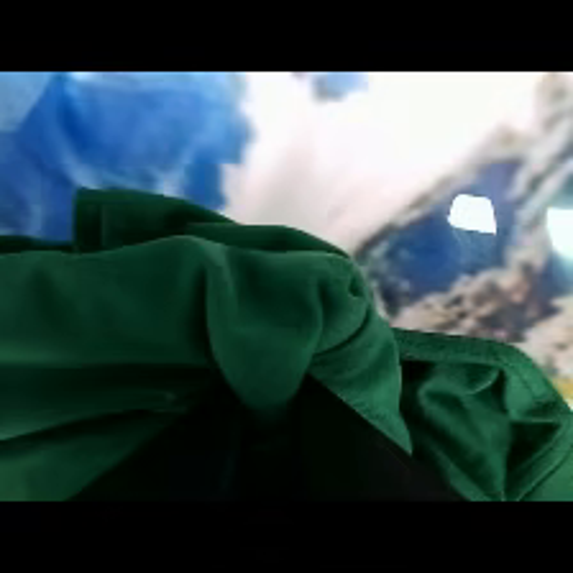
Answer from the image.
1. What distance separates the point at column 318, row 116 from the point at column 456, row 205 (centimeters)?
Roughly 5.6 cm
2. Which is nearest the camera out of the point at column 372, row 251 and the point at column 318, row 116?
The point at column 318, row 116
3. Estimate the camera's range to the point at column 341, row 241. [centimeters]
Roughly 22.9 cm
